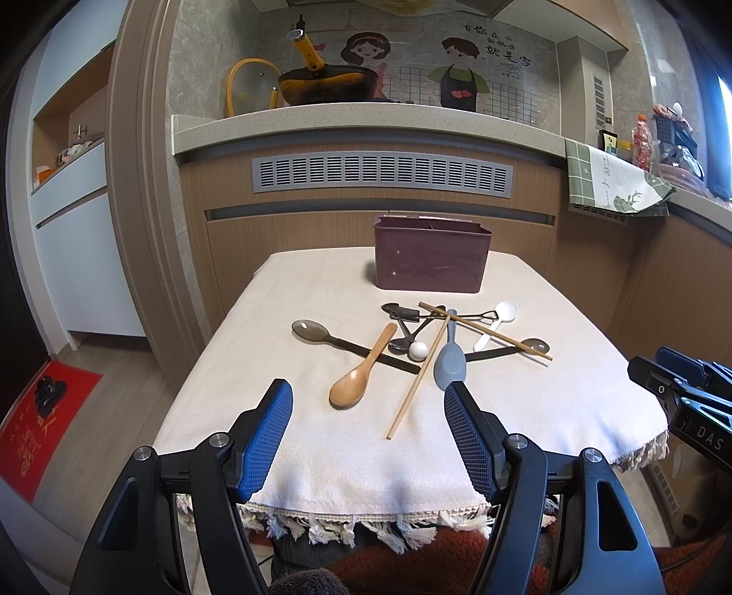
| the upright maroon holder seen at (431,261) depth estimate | 427 mm. |
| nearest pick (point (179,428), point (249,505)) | Point (249,505). |
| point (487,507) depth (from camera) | 158 mm. |
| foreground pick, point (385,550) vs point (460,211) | Point (385,550). |
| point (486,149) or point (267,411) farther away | Point (486,149). |
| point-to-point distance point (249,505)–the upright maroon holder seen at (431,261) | 396 mm. |
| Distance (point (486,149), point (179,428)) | 721 mm. |
